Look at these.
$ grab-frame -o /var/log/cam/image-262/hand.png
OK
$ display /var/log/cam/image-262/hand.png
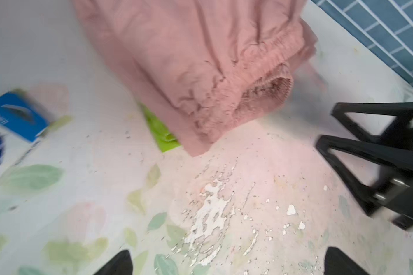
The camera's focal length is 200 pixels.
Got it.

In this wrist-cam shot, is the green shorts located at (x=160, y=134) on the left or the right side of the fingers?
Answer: left
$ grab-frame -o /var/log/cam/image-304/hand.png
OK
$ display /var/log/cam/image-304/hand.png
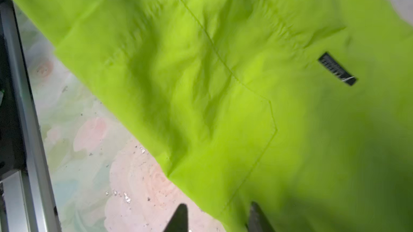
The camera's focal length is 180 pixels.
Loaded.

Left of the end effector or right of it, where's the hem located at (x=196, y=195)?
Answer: That's left.
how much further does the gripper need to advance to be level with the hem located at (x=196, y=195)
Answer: Roughly 4.3cm ahead of the tips.
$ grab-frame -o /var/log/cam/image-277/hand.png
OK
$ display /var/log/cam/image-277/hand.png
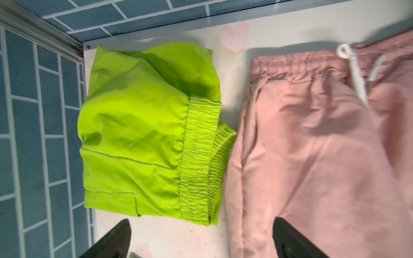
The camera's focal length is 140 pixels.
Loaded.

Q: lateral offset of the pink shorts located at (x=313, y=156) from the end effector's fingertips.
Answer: Probably 17.2cm right.
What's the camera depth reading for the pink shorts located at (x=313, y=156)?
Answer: It's about 21.9cm away.
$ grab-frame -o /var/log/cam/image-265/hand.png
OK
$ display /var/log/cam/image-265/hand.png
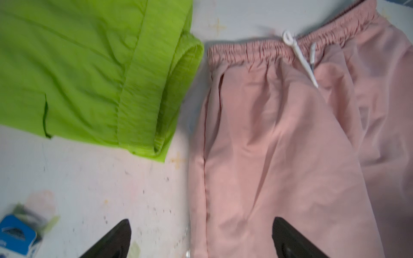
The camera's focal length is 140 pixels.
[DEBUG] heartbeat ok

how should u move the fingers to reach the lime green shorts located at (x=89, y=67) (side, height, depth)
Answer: 12.6cm left, 8.4cm up and 12.5cm forward to get there.
